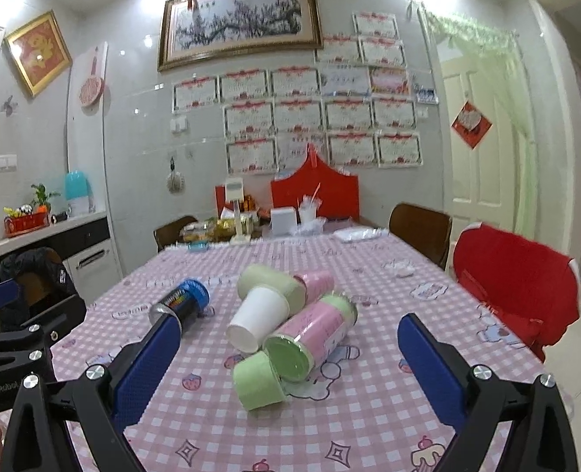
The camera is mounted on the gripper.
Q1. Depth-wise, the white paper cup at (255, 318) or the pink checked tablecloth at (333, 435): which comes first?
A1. The pink checked tablecloth.

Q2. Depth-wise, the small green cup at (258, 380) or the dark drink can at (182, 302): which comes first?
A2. The small green cup.

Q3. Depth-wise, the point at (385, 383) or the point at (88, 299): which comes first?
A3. The point at (385, 383).

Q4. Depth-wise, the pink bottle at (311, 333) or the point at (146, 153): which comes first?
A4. The pink bottle at (311, 333).

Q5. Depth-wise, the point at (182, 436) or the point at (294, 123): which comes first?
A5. The point at (182, 436).

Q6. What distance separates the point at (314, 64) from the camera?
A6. 1.273m.

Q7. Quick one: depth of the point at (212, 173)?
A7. 1.409m.

